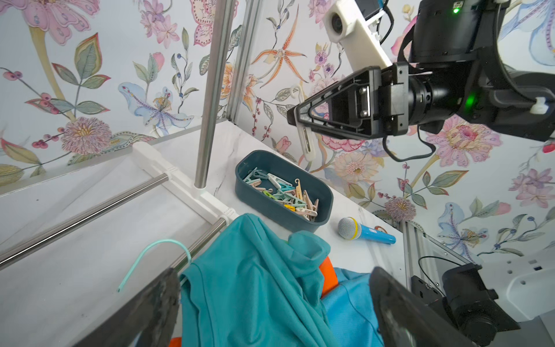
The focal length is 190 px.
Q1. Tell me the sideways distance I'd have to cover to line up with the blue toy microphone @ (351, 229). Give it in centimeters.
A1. 18.6 cm right

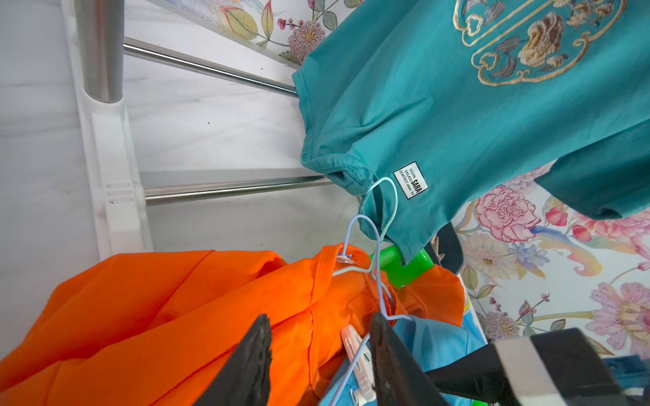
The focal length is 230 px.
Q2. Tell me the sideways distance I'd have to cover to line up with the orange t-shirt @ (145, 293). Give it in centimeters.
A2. 10.3 cm left

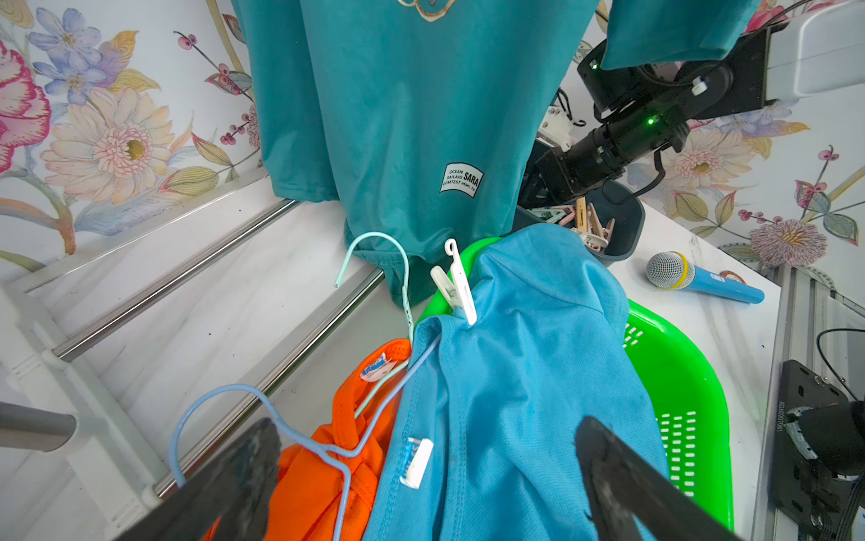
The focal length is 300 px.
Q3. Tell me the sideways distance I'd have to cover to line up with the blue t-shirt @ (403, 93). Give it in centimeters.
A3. 2.3 cm left

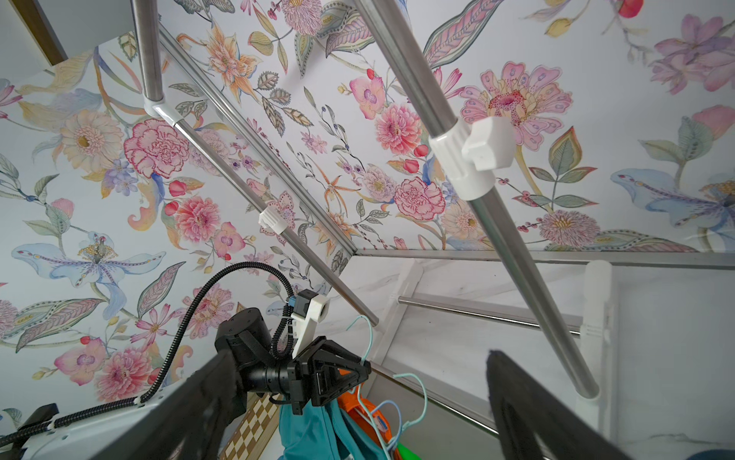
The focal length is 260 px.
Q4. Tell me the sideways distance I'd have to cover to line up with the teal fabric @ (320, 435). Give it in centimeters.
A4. 6.4 cm left

